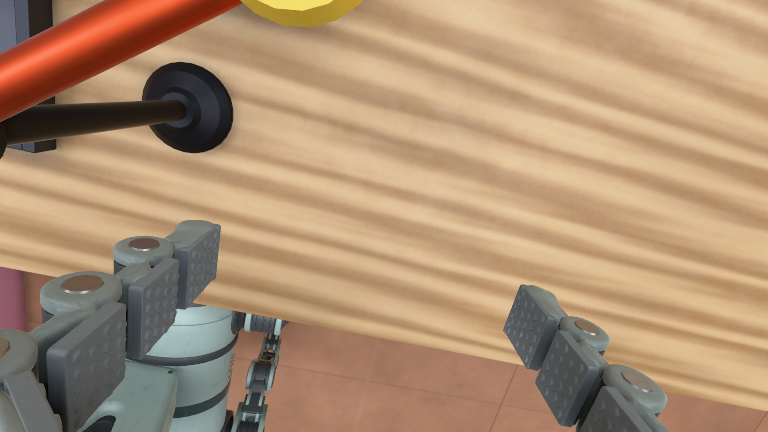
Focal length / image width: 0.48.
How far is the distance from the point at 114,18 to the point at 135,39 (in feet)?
0.03

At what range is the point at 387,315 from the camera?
1.882 ft

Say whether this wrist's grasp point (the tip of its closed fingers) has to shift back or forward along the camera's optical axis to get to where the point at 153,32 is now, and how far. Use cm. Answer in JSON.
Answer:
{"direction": "forward", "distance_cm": 2.3}

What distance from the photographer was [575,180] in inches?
20.22

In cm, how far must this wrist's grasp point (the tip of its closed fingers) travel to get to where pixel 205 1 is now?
14.1

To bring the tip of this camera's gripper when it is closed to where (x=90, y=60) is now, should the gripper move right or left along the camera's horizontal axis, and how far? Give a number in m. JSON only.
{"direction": "left", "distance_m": 0.129}

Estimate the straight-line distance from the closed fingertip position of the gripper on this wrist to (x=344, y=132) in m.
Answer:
0.37

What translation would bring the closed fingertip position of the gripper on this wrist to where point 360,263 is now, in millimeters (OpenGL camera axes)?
(-29, -44, -398)

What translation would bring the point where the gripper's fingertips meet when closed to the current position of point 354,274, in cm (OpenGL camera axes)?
(-3.8, -6.1, -40.3)

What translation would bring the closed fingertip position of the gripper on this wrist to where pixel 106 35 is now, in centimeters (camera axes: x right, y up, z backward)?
(-11.8, 10.5, -1.9)

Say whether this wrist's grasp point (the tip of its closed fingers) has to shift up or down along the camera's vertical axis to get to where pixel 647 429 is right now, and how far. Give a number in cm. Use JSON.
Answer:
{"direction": "down", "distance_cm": 2.4}

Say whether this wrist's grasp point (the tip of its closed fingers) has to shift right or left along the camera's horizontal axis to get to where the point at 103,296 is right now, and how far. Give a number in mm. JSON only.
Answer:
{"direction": "left", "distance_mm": 59}

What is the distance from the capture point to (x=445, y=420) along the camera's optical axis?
164.6 centimetres

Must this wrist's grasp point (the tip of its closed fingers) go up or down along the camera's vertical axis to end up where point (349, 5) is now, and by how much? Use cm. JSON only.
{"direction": "up", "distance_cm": 11.3}

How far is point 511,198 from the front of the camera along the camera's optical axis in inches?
20.46

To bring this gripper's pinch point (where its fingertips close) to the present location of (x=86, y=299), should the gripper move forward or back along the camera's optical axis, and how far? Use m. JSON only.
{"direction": "back", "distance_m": 0.064}

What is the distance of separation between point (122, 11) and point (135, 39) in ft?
0.04

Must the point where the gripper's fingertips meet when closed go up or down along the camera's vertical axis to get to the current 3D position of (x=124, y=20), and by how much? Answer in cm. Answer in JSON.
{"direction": "up", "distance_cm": 11.1}

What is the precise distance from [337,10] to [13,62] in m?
0.15

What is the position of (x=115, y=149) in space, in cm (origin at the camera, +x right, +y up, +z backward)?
(-34.8, 8.6, -48.7)
